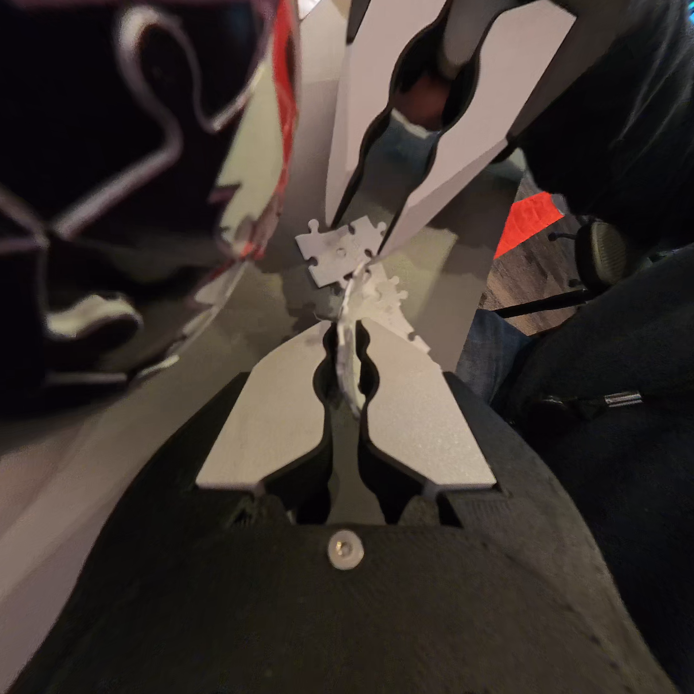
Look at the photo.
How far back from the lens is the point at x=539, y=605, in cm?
~4.3 cm.
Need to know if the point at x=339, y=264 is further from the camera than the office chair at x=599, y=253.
Nope.
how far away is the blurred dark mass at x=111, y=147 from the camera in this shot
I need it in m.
~0.023 m.
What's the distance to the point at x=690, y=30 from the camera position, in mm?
~181 mm.
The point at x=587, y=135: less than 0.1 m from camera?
Nope.
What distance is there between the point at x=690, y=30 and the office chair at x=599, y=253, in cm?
~13.6 cm.
